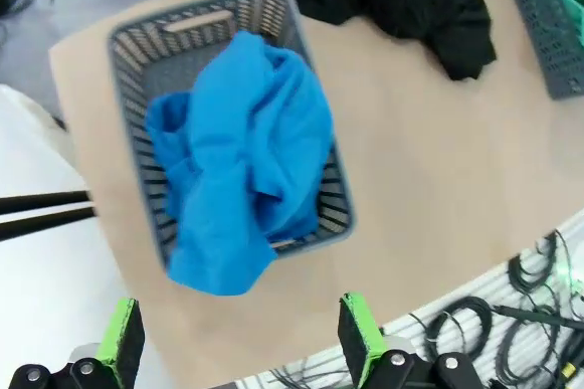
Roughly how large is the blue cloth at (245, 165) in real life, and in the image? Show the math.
Physical span ≈ 21.2 cm
Endpoints: (227, 46), (262, 273)
Apparent span = √((262 − 227)² + (273 − 46)²) = 230 px
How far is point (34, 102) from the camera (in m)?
1.32
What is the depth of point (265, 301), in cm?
52.3
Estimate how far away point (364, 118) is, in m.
0.51
